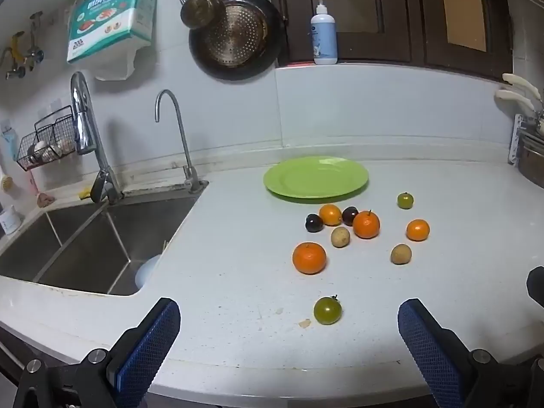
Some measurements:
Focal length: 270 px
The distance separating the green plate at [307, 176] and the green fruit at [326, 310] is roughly 37.2 centimeters.
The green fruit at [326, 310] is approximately 2.9 centimeters in width.
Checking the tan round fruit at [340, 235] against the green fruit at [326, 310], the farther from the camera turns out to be the tan round fruit.
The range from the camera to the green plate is 57.4 centimeters.
